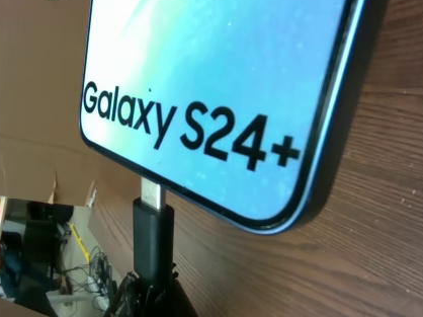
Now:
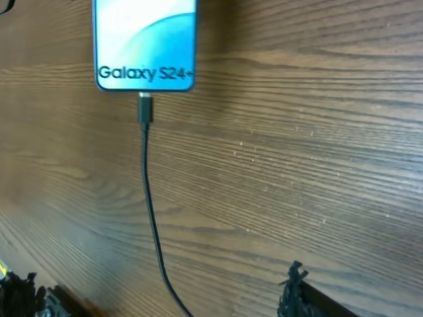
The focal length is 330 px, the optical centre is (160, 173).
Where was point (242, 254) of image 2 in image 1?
[395, 316]
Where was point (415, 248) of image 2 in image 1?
out of view
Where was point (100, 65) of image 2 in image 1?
moved
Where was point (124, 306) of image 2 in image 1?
out of view
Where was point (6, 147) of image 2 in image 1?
hidden
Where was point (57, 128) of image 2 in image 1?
hidden
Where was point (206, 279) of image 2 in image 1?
out of view
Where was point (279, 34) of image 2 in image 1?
out of view
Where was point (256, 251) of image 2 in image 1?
out of view
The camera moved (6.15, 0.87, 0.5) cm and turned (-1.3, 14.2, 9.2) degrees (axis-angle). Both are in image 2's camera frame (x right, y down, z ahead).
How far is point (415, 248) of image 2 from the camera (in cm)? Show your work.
Same point in image 1: out of view, so can't triangulate
Depth by eye ≈ 21.6 cm
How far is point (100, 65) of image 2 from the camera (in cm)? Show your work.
Same point in image 1: it moved, so can't triangulate
Depth by eye ≈ 24.7 cm
